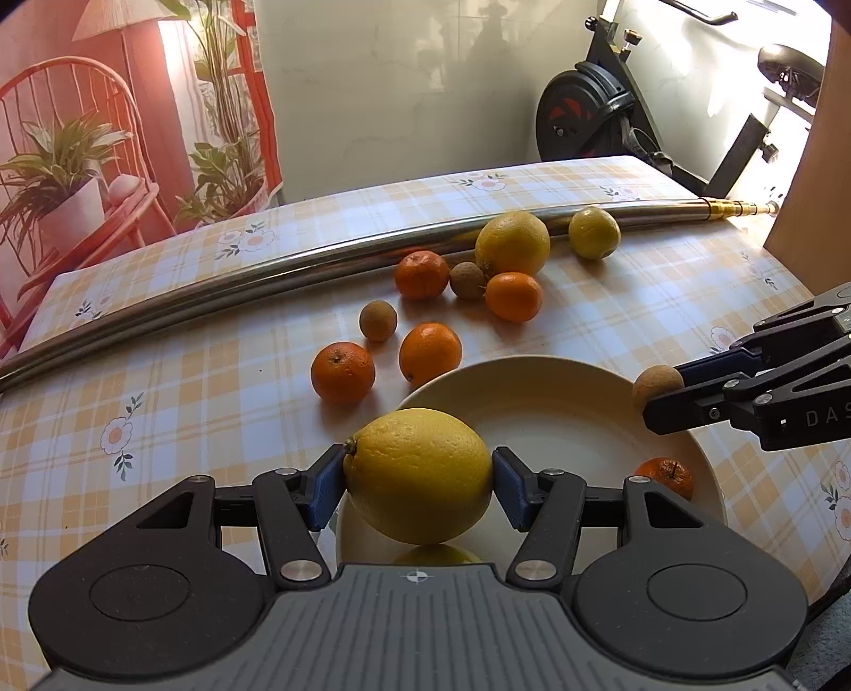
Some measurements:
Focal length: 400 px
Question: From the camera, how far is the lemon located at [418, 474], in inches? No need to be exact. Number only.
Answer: 5

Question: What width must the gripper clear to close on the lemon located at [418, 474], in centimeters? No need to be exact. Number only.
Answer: 5

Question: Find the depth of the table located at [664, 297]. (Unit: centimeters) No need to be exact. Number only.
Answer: 30

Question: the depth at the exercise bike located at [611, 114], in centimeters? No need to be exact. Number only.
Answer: 90

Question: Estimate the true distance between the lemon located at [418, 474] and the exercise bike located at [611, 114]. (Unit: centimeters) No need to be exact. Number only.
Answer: 122

